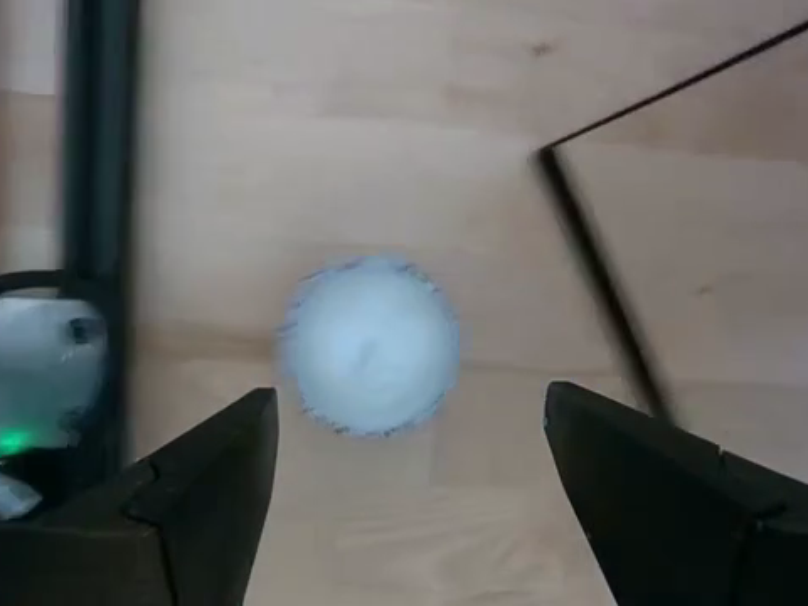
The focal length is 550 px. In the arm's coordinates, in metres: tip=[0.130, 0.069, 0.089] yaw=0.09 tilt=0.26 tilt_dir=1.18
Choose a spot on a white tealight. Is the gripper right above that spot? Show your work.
White tealight: at (371, 344)
Where the gripper would land: (362, 343)
Gap right in the image ≈ 0.003 m
Gap up in the image ≈ 0.000 m
Image right, in the arm's axes = (cos(yaw), sin(yaw)) = (cos(0.09), sin(0.09)) = (0.996, 0.090)
Image up, in the arm's axes = (-sin(yaw), cos(yaw)) = (-0.090, 0.996)
Move = gap right × image right + gap up × image up = 0.003 × (0.996, 0.090) + 0.000 × (-0.090, 0.996) = (0.003, 0.000) m
Target = tip + move = (0.130, 0.069) + (0.003, 0.000) = (0.133, 0.069) m
Distance to move = √(0.003² + 0.000²) = 0.003 m
Lined up (within 0.02 m)? 0.003 < 0.02, so yes
